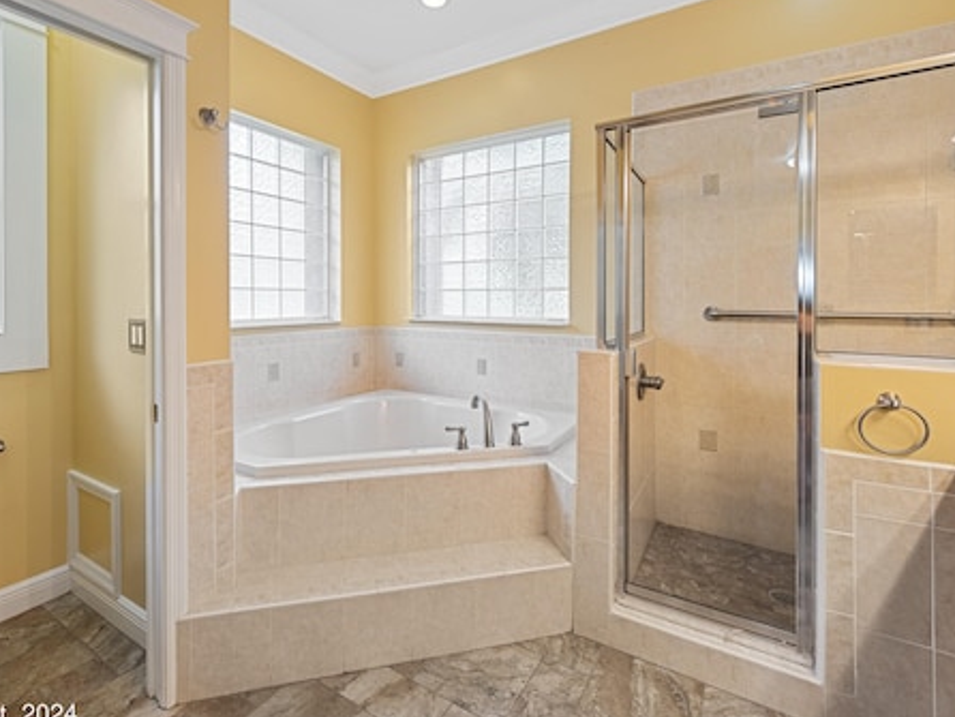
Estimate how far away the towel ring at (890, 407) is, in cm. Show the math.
Opposite edges: (868, 405), (916, 453)
Actual size ≈ 18.7 cm
Size in pixels = √((916 - 868)² + (453 - 405)²) = 68 px
Focal length ≈ 490 px
Distance = focal length × actual size / size in pixels = 490 × 18.7 / 68 = 134.8 cm
